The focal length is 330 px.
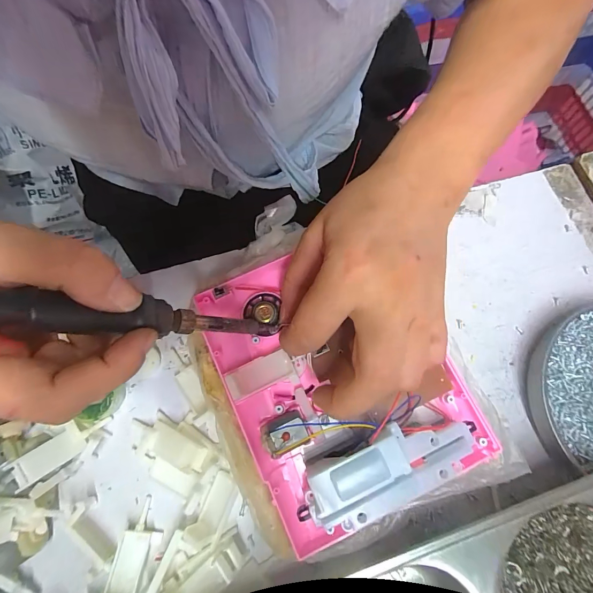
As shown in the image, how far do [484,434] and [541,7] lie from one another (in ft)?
0.897

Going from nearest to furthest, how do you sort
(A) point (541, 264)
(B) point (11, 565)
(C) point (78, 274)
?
(C) point (78, 274), (B) point (11, 565), (A) point (541, 264)

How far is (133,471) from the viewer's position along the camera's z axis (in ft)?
0.739

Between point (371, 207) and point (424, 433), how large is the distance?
0.417 ft

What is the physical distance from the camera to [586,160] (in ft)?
0.930

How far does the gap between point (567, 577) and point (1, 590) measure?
324 mm

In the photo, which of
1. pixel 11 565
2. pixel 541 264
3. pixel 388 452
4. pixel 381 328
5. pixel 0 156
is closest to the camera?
pixel 381 328

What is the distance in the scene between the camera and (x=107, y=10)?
0.510 feet

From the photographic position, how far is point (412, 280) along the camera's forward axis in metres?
0.159

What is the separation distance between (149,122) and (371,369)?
18.6 centimetres

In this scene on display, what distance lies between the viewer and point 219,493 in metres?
0.218

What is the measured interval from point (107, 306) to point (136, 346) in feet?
0.065

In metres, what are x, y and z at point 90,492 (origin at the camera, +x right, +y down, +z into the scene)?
(-0.140, 0.133, 0.222)

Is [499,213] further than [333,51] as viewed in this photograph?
Yes

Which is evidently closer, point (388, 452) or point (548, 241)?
point (388, 452)

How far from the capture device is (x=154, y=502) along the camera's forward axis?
0.220 m

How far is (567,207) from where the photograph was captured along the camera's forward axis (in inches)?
11.10

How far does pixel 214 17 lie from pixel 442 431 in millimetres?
241

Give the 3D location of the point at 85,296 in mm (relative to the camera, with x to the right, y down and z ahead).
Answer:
(-83, 0, 129)

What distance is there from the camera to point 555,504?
7.30 inches

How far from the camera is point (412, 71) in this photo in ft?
1.297

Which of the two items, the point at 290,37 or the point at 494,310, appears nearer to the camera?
the point at 290,37

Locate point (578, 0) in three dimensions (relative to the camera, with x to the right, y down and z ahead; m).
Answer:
(0.186, -0.195, 0.216)
